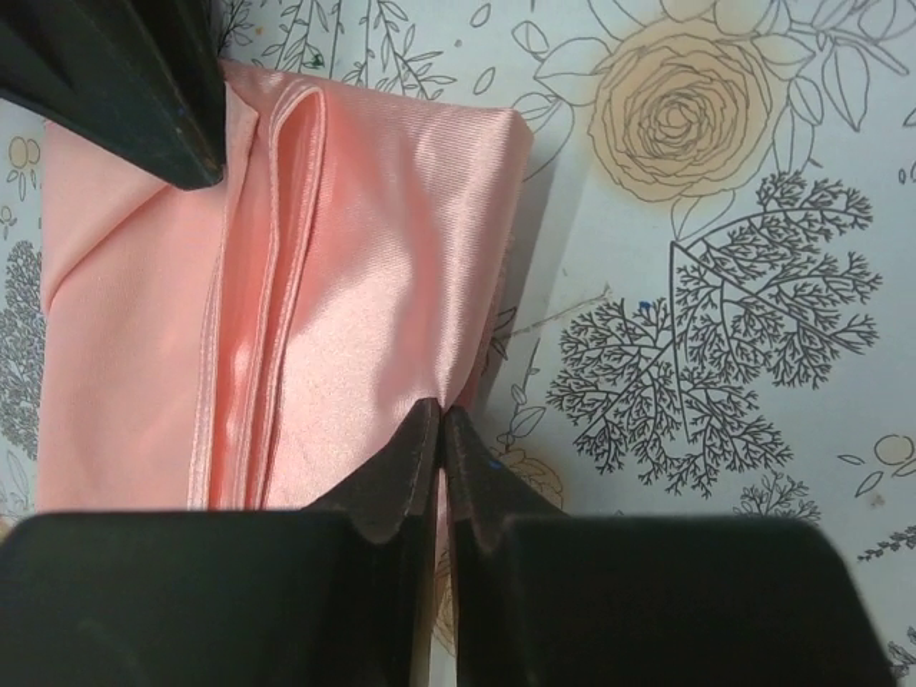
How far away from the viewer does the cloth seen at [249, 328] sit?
171mm
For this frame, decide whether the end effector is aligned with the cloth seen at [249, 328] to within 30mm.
no
